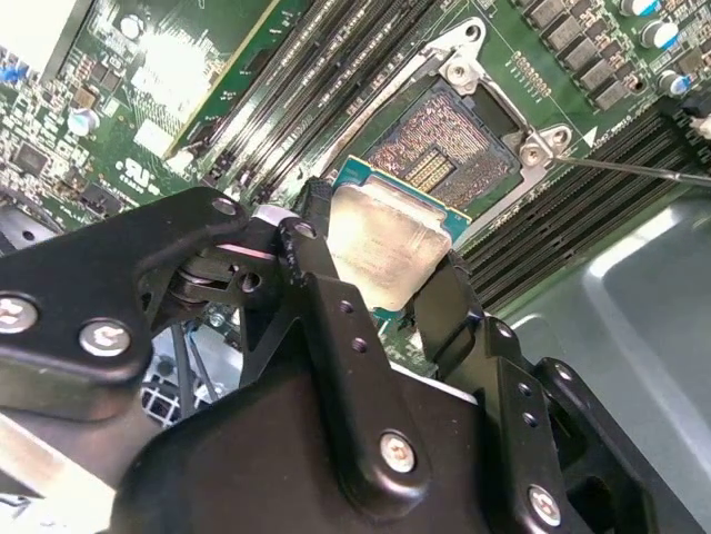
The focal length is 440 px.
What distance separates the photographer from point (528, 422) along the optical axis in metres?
0.086

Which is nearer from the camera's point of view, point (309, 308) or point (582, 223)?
point (309, 308)

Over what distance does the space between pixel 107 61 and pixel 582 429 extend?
7.81 inches

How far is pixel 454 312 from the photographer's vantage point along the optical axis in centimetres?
13.2

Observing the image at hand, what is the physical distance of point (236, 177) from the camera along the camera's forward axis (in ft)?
0.602

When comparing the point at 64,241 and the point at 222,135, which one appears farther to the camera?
the point at 222,135

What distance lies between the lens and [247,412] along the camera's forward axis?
6.3 cm

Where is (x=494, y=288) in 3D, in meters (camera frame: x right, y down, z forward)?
(0.071, 0.012, 0.220)

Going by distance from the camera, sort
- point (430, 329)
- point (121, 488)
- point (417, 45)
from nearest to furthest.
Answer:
1. point (121, 488)
2. point (430, 329)
3. point (417, 45)

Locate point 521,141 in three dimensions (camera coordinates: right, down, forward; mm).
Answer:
(68, -50, 179)

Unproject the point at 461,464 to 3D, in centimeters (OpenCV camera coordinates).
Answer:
(1.8, 3.4, 7.4)

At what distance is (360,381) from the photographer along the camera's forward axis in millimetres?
70

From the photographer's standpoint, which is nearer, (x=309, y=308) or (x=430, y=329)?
(x=309, y=308)

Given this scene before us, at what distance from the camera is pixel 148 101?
0.574 ft

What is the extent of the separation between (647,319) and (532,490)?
0.143m

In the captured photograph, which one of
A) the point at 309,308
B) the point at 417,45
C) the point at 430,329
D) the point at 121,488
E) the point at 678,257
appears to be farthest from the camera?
the point at 678,257

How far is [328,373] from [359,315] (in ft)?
0.057

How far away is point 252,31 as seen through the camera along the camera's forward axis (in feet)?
0.431

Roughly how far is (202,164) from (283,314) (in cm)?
11.3

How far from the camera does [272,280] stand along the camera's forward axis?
107 mm

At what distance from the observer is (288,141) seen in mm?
181

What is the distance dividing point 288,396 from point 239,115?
136 millimetres
